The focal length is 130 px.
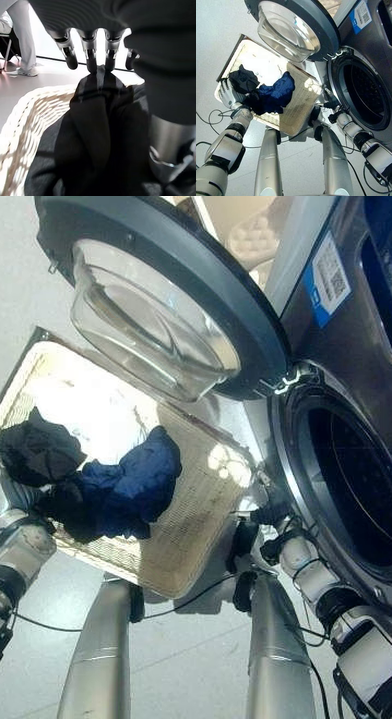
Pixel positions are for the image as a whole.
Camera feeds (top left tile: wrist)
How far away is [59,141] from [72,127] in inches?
0.58

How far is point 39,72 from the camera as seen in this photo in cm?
147.5

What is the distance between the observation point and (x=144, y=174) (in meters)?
0.08

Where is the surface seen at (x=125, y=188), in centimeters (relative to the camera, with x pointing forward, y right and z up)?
(8.0, 1.8, -5.8)

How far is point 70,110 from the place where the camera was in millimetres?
121

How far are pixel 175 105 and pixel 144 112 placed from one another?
0.05 m

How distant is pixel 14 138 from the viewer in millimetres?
128

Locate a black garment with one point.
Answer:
(99, 135)

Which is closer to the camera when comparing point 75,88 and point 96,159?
point 96,159

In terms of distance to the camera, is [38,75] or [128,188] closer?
[128,188]

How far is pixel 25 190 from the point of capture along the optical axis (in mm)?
78

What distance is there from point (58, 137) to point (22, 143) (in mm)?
59

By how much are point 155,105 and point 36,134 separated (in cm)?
16.1

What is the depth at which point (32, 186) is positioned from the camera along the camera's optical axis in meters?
0.08

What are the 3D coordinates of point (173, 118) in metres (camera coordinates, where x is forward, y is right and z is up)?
(0.063, 0.036, -0.010)

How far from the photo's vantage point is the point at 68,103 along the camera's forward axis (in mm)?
239

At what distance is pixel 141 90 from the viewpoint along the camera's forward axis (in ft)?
0.42

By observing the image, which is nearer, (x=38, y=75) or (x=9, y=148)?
(x=9, y=148)
